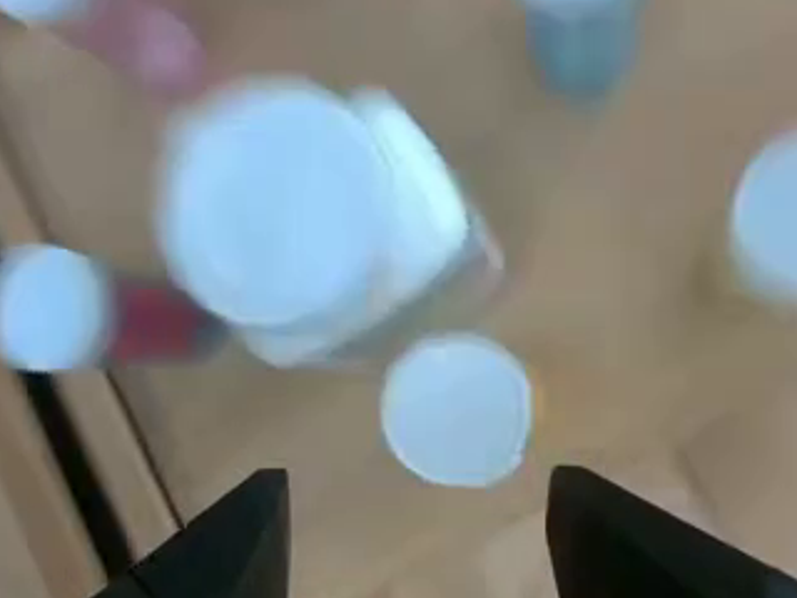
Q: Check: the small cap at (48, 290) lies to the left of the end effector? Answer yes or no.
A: Yes.
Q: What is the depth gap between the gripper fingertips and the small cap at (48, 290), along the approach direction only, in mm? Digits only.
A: 65
